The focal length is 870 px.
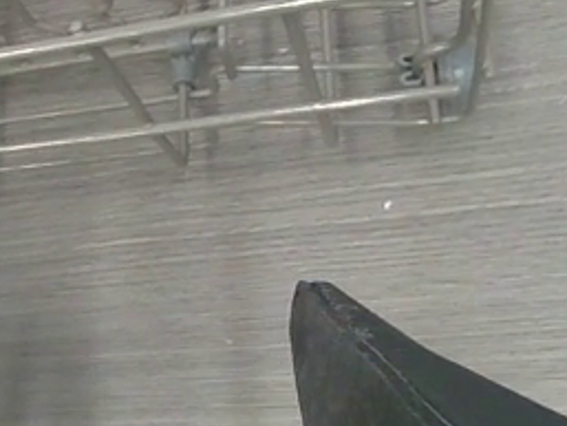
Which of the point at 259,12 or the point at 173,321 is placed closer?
the point at 259,12

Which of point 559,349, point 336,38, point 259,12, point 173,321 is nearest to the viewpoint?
point 259,12

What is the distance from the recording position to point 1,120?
0.424 meters

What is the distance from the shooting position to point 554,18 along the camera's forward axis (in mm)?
403

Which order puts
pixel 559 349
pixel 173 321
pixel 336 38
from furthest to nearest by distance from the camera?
1. pixel 336 38
2. pixel 173 321
3. pixel 559 349

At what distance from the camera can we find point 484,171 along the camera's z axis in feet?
1.277

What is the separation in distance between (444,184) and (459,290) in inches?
1.82

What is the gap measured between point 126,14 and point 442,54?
16.3 cm

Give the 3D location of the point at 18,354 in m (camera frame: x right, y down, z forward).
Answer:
(-0.124, 0.067, 0.394)

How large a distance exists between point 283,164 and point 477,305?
0.103 m

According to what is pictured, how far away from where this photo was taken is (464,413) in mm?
92

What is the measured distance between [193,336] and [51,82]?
151mm

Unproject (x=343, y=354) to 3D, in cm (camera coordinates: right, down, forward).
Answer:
(0.7, 1.9, 11.8)

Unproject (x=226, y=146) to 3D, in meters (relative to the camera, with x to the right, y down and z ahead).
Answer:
(-0.028, -0.031, 0.409)

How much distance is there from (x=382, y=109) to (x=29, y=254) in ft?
0.588

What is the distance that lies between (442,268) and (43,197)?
0.619ft

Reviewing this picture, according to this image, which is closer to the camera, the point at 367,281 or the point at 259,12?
the point at 259,12

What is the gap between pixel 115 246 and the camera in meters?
0.402

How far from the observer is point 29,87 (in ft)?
1.417

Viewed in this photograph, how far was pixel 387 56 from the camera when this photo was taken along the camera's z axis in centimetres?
40.8

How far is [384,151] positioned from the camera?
397 millimetres

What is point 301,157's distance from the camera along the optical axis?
402mm
